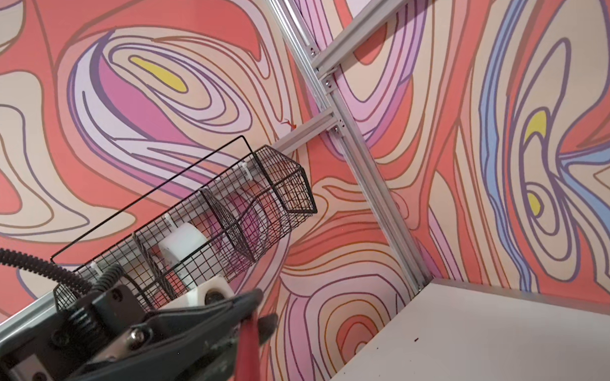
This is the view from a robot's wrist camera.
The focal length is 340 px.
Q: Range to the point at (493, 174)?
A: ~52.6 cm.
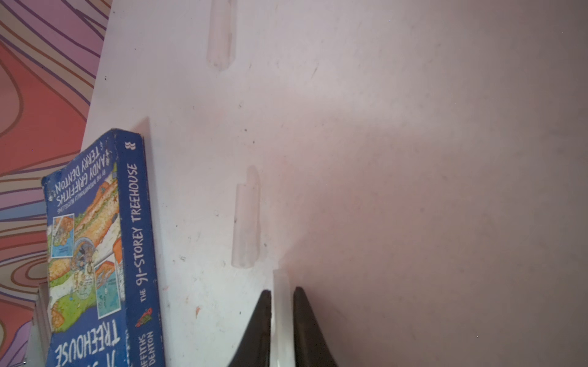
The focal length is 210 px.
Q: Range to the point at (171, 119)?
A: ~17.1 cm.
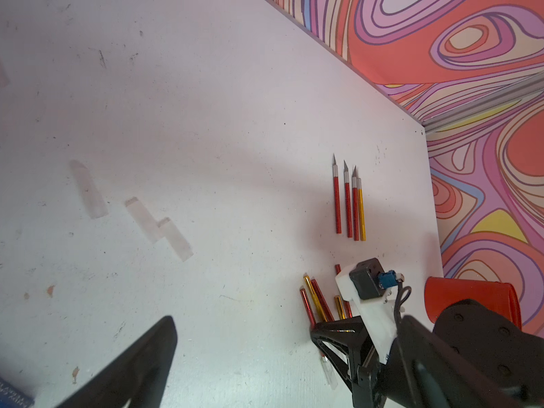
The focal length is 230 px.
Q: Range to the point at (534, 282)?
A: ~51.0 cm.
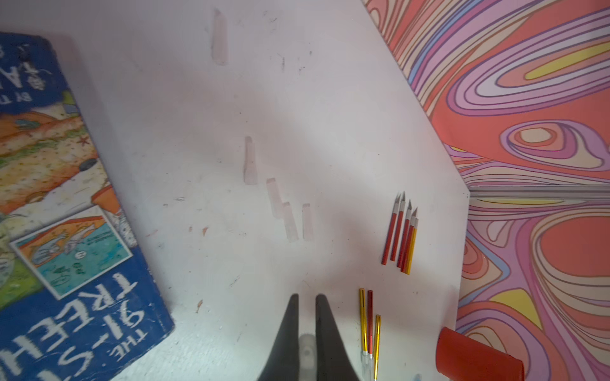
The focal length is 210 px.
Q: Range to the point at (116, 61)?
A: ~16.0 cm.
